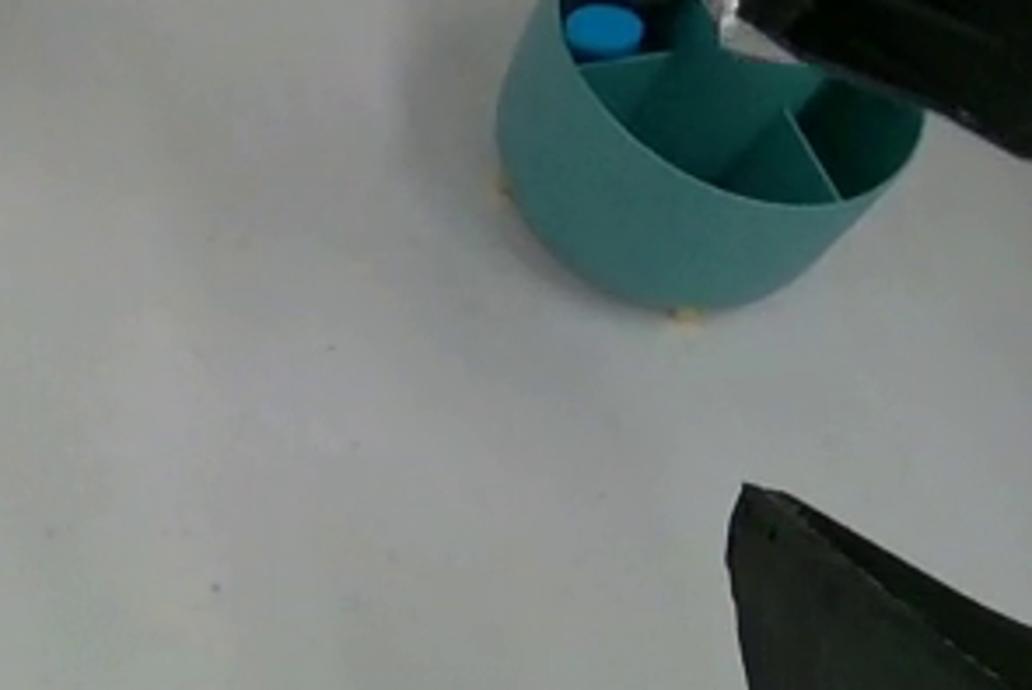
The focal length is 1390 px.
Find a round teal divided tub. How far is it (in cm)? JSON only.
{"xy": [799, 152], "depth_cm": 48.6}
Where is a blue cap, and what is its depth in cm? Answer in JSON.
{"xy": [603, 29], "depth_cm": 46.5}
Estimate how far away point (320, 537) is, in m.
0.474
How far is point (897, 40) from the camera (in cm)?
31.6
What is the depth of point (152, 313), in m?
0.500
